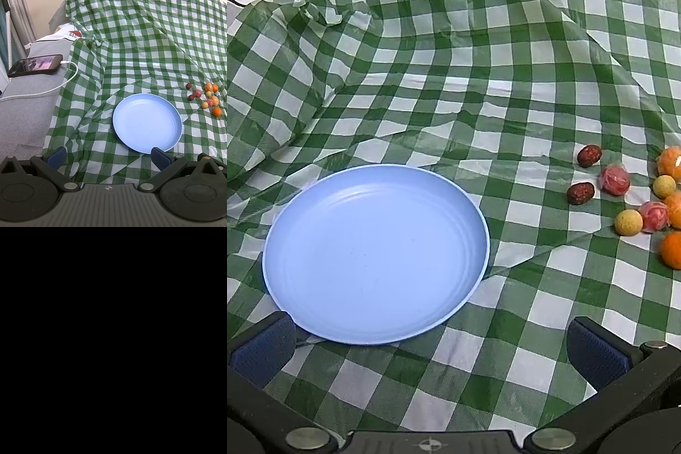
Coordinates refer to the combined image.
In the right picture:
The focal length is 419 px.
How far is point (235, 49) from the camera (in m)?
0.433
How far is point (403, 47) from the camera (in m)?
0.614
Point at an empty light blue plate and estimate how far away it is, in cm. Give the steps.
Position in the image: (374, 253)
Endpoints: (261, 255), (489, 255)
Apparent size = 489 - 261 = 228 px
Actual size: about 19.6 cm
Depth = focal length * actual size / apparent size = 419 * 19.6 / 228 = 36.0 cm
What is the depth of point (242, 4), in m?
0.467
